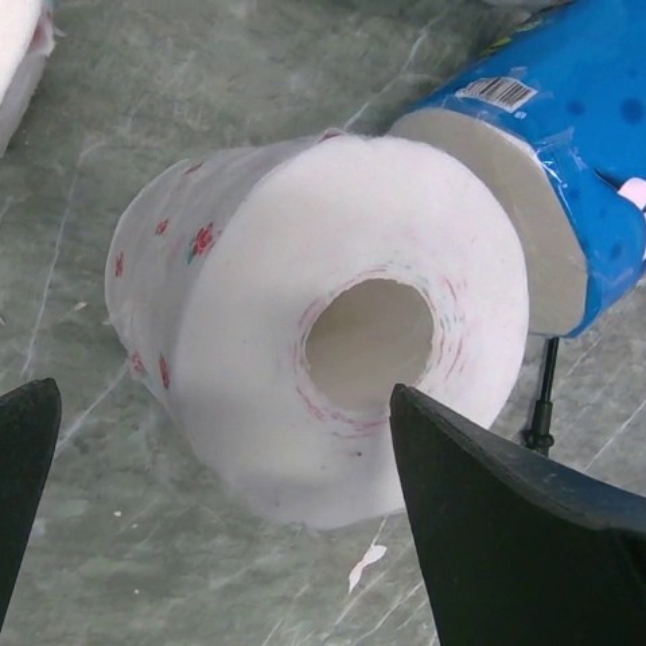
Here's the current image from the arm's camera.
Toward the blue-wrapped paper roll at (606, 120), does the white paper towel roll at (316, 275) need to move up or down in the image?
1: down
2: up

2: up

In this image, would the blue-wrapped paper roll at (606, 120) be right or left of the white paper towel roll at (316, 275)?
1: left
2: right

2: right

Would the gripper fingertips undershoot the white paper towel roll at (316, 275) given a forward move of 0.9 centimetres?
1: No
2: Yes

2: Yes

